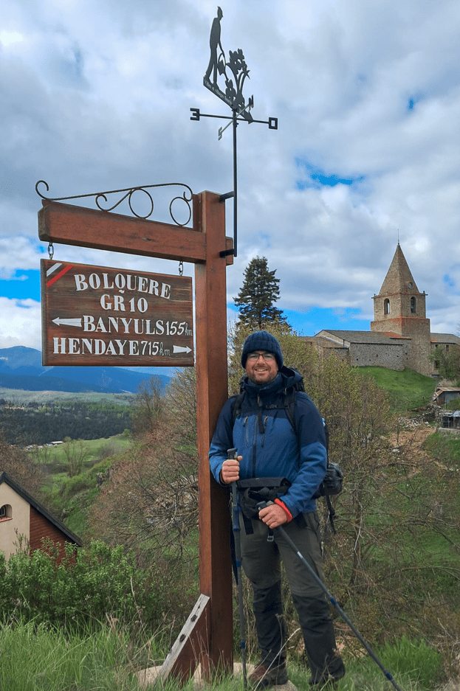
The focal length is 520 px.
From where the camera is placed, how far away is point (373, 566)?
528 inches

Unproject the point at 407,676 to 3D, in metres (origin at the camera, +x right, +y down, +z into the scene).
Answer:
(1.12, 2.10, 3.32)

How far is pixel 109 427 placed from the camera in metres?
57.2

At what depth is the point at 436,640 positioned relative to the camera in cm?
500

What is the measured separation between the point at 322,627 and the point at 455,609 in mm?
10280

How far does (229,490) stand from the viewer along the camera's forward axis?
341cm

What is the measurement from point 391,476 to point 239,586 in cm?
1296

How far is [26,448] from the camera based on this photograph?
3553 centimetres

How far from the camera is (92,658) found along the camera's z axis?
2.68 metres

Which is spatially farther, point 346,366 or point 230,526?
point 346,366

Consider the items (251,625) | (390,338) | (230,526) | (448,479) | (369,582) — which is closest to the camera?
(230,526)

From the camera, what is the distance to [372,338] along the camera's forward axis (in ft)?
183

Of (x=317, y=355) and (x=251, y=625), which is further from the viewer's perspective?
(x=317, y=355)

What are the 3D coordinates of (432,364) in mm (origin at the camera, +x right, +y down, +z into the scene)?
(22151, 2102, 57438)

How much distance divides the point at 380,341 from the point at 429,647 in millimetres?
53900

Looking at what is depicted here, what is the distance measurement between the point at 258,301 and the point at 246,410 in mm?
31217

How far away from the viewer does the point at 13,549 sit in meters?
18.0

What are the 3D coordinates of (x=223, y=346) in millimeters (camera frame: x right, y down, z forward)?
(-45, 5, 3529)

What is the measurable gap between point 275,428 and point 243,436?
22cm

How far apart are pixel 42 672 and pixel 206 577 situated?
3.70ft

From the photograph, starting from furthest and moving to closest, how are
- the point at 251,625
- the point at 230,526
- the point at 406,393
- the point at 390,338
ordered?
the point at 390,338 > the point at 406,393 > the point at 251,625 > the point at 230,526

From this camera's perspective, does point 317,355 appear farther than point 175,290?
Yes

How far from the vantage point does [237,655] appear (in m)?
6.34
